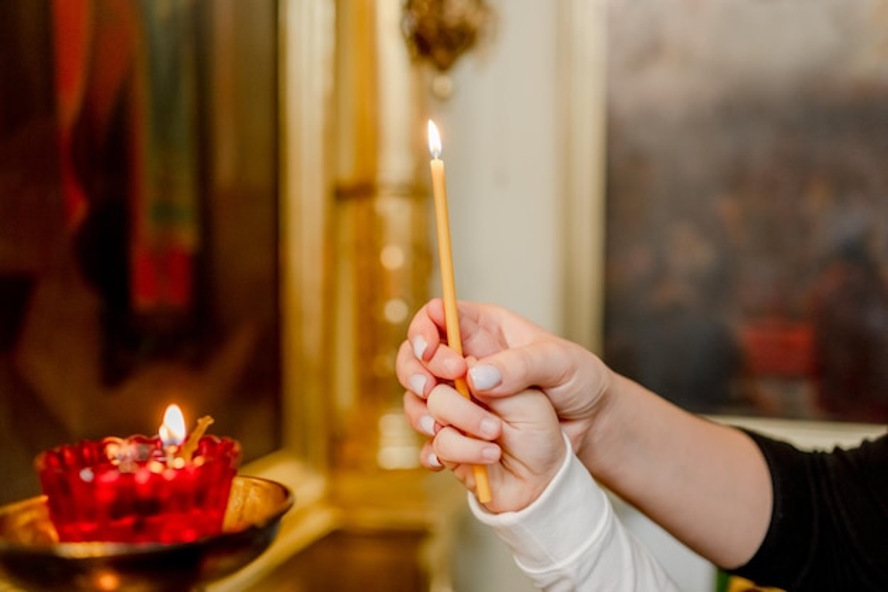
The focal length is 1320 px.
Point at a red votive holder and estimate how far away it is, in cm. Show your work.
Position in the image: (138, 489)
Edge pixels: (43, 491), (230, 486)
Size in pixels = √((230 − 43)² + (491 − 486)²) = 187 px
True size ≈ 8.0 cm
Distance from the camera = focal length × true size / size in pixels = 1320 × 8.0 / 187 = 56.5 cm
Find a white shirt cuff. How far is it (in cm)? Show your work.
Position in the image: (552, 518)
Edge pixels: (507, 543), (603, 491)
Size in pixels = √((603 − 507)² + (543 − 491)²) = 109 px
True size ≈ 6.7 cm
Distance from the camera = focal length × true size / size in pixels = 1320 × 6.7 / 109 = 81.1 cm
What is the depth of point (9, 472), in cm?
83.4
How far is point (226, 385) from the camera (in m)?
1.129
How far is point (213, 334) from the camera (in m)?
1.106
